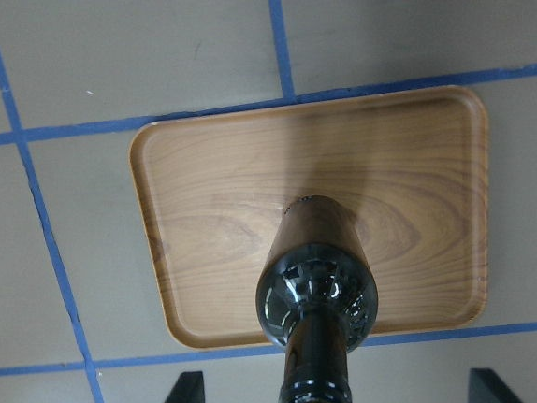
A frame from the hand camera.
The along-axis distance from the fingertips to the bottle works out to 65 millimeters.
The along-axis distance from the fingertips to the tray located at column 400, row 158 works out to 234 millimeters.
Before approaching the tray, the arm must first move 74 millimeters to the right and 91 millimeters up.
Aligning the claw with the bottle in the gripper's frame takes 4 millimeters to the left and 11 millimeters up.
